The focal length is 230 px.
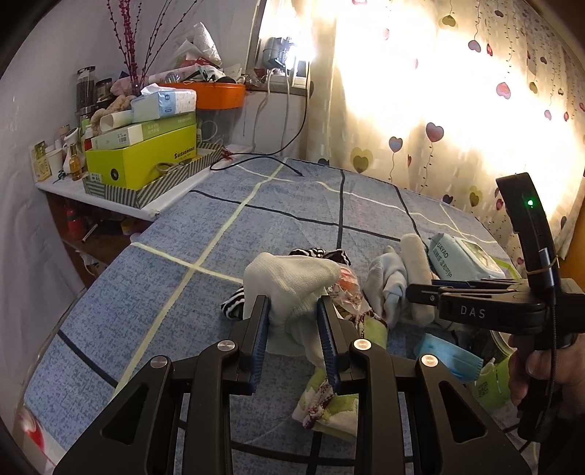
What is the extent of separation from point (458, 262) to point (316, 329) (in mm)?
263

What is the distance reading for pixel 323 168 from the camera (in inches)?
22.55

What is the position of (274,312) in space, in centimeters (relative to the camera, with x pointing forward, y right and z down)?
(11.3, -0.8, 3.5)

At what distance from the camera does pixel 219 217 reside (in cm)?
32.6

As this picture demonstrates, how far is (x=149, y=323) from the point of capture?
0.569 feet

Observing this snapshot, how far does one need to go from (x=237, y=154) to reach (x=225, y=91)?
188mm

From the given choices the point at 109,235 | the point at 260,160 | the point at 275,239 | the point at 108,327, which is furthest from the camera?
the point at 109,235

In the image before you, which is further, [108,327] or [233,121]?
[233,121]

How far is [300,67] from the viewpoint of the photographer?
21.89 inches

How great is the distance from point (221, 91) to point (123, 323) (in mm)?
566

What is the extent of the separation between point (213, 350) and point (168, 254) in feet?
0.697

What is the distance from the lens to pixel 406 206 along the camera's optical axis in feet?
1.599

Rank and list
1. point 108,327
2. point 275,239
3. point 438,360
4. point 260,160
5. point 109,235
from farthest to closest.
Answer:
point 109,235, point 260,160, point 275,239, point 108,327, point 438,360

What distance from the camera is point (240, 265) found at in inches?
10.10

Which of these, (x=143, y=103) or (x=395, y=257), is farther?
(x=143, y=103)

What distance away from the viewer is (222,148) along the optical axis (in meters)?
0.547

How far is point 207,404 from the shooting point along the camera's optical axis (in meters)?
0.048

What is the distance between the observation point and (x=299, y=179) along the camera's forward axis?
0.484 meters

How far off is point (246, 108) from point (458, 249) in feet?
2.329

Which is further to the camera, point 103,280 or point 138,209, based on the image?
point 138,209

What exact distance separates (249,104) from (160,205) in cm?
49.4

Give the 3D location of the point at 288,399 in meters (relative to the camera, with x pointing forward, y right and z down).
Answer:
(0.146, -0.002, 0.121)

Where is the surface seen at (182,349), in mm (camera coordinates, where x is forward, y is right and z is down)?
(164, -94, 90)
